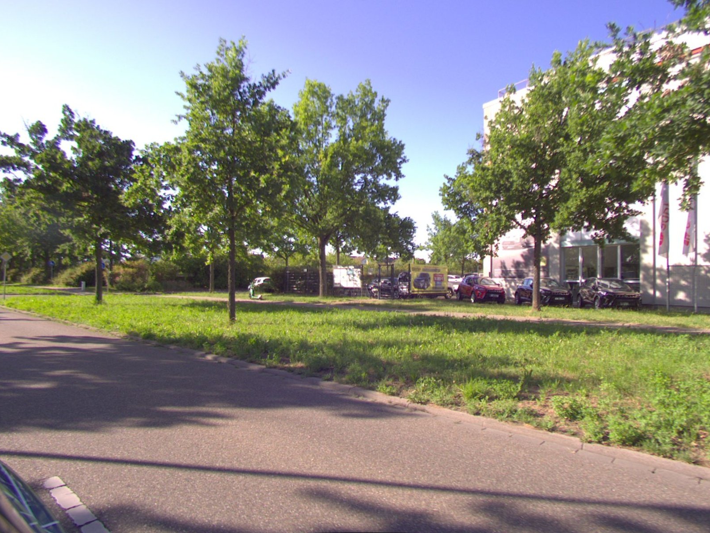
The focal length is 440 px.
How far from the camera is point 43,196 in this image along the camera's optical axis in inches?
764

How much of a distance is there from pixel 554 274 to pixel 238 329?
20.1 meters

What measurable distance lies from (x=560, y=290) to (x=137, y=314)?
64.9ft

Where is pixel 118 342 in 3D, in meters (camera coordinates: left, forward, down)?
(6.05, 11.49, 1.89)

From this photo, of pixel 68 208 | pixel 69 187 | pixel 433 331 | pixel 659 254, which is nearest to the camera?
pixel 433 331

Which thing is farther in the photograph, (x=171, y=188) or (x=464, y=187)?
(x=464, y=187)

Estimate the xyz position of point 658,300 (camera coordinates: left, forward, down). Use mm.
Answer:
(-14974, 21497, 1620)

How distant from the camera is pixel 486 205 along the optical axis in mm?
17871

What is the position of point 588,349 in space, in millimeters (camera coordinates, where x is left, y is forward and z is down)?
(-4633, 8672, 1590)

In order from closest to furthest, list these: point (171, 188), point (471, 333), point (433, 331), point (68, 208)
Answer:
point (471, 333), point (433, 331), point (171, 188), point (68, 208)

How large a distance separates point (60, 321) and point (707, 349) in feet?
61.7

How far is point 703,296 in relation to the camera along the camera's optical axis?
65.6ft

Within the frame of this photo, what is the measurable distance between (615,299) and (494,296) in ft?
20.5

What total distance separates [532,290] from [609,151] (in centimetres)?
1223

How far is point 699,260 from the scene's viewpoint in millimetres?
20138

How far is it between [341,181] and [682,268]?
17.1m

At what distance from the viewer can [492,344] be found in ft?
31.4

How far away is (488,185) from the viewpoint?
53.6 ft

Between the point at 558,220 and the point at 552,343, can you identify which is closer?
the point at 552,343

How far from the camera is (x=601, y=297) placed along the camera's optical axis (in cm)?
2008

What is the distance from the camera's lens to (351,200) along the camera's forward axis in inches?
1129

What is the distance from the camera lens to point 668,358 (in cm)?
733
